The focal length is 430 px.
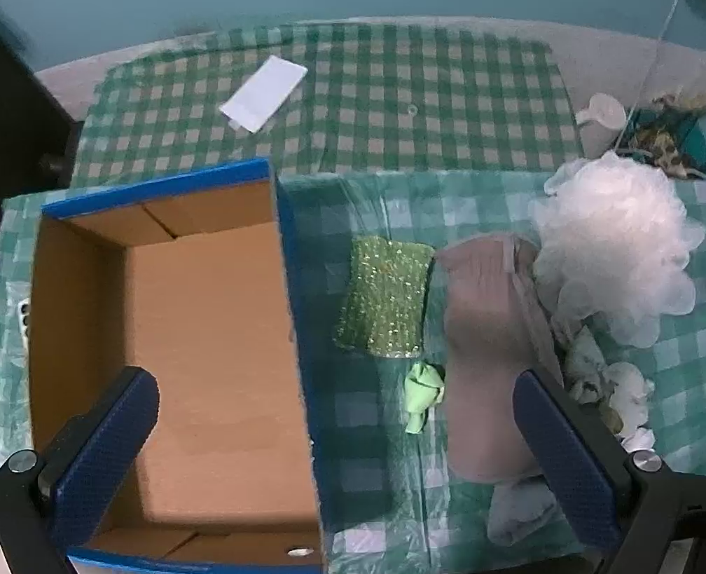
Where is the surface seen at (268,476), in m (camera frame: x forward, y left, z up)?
(0.348, 0.072, -0.169)

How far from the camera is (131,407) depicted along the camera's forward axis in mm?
92

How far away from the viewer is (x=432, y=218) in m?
0.405

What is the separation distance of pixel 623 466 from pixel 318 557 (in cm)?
26.7

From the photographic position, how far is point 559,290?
348 millimetres

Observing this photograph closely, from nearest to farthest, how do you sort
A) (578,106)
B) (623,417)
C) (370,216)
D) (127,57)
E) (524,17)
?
(623,417)
(370,216)
(524,17)
(127,57)
(578,106)

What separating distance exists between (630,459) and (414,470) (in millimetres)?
306

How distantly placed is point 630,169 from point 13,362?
0.654 meters

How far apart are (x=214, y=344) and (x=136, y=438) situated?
29.6 centimetres

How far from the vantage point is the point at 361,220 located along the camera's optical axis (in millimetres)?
407

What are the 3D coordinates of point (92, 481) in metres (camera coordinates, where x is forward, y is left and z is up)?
(0.072, 0.054, -0.043)

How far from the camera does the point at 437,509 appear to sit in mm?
337

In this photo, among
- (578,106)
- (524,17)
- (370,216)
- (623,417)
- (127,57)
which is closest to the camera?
(623,417)

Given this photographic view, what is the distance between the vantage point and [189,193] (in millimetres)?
332

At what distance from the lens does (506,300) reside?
328 mm

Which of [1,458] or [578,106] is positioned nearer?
[1,458]

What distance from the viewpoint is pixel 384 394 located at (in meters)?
0.365

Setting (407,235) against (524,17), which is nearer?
(407,235)

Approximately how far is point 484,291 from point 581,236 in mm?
93

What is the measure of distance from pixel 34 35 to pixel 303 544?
1.222 meters

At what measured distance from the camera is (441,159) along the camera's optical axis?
0.793 m

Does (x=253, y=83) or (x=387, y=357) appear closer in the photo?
(x=387, y=357)

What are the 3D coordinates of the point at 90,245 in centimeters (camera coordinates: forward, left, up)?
(38.4, 27.2, 3.7)
